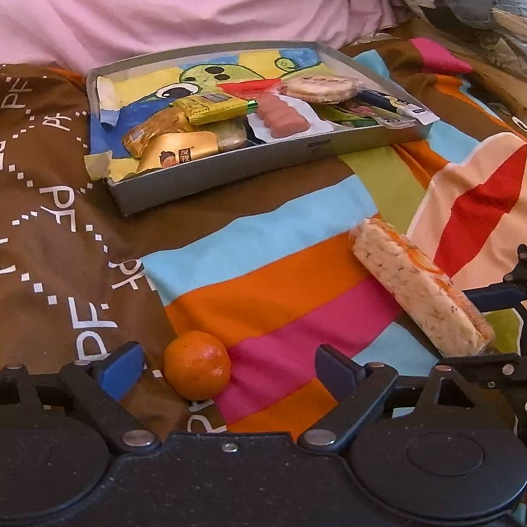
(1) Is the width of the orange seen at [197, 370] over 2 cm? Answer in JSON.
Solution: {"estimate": true}
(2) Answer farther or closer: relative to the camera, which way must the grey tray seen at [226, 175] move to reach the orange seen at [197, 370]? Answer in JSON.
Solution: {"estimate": "closer"}
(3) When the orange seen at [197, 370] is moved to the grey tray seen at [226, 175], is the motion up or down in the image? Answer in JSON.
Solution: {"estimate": "up"}
